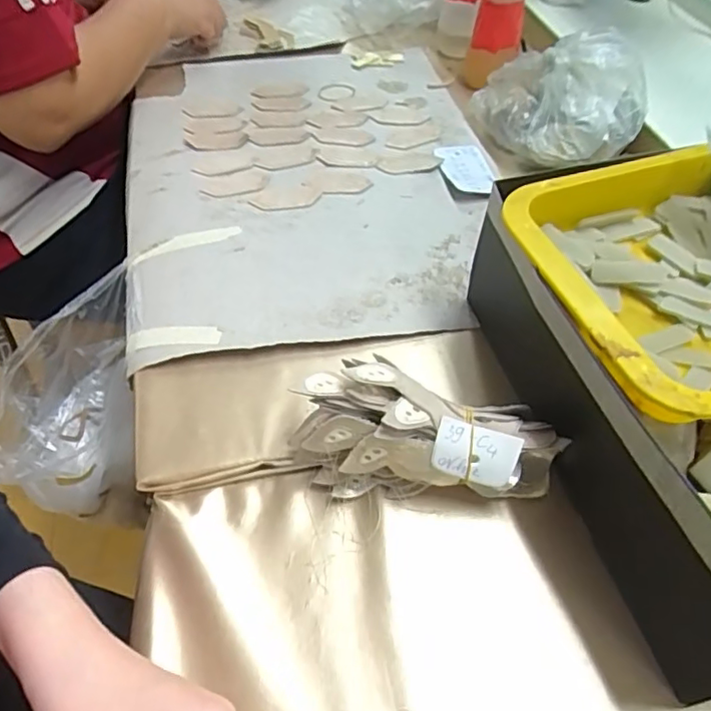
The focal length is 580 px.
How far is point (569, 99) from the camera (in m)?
0.573
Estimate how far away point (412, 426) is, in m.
0.345
